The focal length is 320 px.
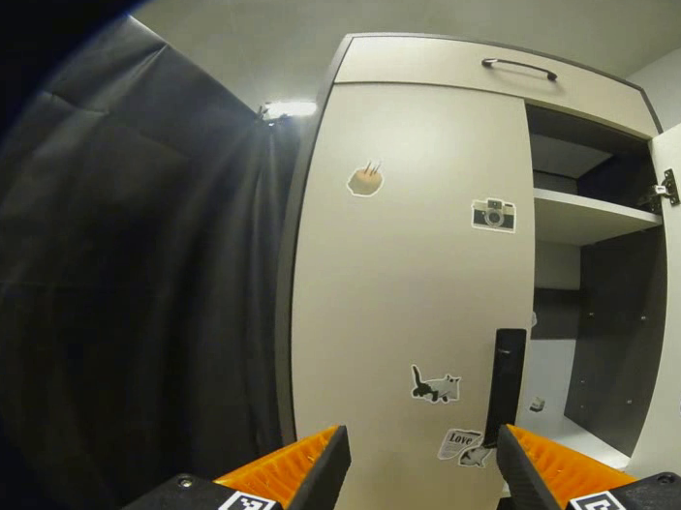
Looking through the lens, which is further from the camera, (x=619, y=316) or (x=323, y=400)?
(x=619, y=316)

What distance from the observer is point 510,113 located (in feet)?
0.979

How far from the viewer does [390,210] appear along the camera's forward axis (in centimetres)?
29.7

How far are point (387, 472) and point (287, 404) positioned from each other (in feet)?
0.453

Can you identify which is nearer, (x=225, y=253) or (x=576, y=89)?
(x=576, y=89)

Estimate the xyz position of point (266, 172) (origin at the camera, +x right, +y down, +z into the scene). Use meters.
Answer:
(-0.280, -0.339, 1.081)

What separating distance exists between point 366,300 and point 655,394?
1.393ft

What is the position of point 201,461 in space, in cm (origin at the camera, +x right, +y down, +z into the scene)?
(-45.6, 61.6, 63.5)

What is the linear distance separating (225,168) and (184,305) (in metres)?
0.464

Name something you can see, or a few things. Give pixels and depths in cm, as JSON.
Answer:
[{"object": "shelves", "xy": [589, 217], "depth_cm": 32.8}, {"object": "shoe cabinet", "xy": [482, 67], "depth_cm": 32.0}]

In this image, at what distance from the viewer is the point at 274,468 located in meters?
0.090

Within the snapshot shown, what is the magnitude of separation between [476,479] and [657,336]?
338 millimetres

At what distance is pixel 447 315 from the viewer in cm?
26.9

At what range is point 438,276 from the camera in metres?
0.277

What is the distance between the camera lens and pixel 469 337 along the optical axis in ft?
0.854

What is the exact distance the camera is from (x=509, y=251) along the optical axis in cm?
26.8

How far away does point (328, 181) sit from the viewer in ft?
1.033
